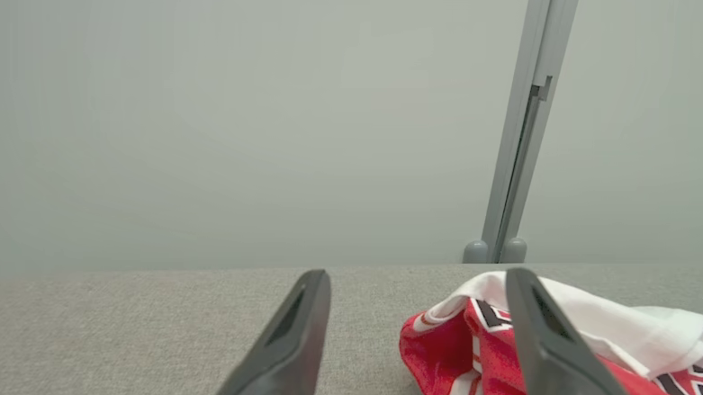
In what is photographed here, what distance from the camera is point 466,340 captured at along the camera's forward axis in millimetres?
222

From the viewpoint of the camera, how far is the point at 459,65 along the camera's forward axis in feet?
1.97

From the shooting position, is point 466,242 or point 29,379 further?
point 466,242

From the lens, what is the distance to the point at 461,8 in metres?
0.57

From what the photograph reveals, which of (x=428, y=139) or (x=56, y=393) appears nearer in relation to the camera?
(x=56, y=393)

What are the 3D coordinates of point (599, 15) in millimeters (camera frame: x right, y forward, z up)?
(336, 583, 251)

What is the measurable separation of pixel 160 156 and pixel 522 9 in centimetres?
51.2

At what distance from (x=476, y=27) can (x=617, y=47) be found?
0.21m

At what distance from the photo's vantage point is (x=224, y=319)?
0.32 m

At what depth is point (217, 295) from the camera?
0.36 metres

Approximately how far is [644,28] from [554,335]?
0.69 m

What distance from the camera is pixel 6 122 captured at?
61.8 cm

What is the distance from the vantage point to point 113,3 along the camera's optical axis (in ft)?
1.86

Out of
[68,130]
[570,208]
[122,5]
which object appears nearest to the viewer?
[122,5]

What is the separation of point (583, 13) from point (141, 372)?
0.64 meters

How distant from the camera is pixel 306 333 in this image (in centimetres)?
8.2

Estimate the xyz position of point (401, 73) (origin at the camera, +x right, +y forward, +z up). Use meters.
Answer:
(0.068, 0.604, 0.164)

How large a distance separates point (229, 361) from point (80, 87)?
46.7cm

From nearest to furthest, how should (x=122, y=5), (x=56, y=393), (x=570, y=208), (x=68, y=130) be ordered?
(x=56, y=393) < (x=122, y=5) < (x=68, y=130) < (x=570, y=208)

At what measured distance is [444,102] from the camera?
0.62 m

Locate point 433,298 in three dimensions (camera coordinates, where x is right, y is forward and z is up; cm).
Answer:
(6.5, 34.6, -8.1)

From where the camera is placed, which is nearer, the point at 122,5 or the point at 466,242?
the point at 122,5

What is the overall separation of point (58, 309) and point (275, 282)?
151 mm
